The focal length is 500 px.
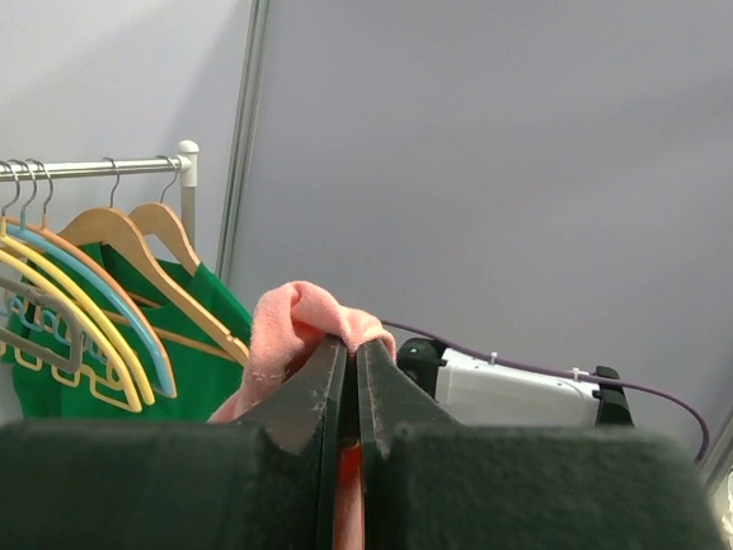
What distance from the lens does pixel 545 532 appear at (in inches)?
1.20

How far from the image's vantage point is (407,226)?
0.961 m

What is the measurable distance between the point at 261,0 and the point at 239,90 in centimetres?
17.9

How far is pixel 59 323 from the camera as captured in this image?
532mm

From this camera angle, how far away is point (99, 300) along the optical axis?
521mm

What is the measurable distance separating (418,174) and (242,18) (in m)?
0.471

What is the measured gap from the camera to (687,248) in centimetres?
76.4

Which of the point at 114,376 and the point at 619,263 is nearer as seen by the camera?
the point at 114,376

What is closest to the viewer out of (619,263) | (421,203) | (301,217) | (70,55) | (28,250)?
(28,250)

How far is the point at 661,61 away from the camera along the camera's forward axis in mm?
727

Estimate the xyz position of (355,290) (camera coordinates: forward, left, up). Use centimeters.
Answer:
(104.4, 2.5, -3.2)

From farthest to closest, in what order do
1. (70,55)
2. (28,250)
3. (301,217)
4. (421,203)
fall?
(301,217), (421,203), (70,55), (28,250)

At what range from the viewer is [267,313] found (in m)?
0.131

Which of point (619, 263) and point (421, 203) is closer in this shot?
point (619, 263)

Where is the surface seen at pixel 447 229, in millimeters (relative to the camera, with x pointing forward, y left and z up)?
(927, -152, 86)

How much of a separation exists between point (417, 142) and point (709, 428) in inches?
27.11

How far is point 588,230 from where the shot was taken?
82.1cm

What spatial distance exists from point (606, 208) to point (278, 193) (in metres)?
0.646

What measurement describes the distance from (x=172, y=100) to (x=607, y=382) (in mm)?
837

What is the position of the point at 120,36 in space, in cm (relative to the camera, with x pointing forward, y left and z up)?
(76.3, 38.9, 37.7)

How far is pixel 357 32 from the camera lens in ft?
3.015

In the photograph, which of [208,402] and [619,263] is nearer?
[208,402]

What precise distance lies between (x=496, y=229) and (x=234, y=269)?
24.63 inches
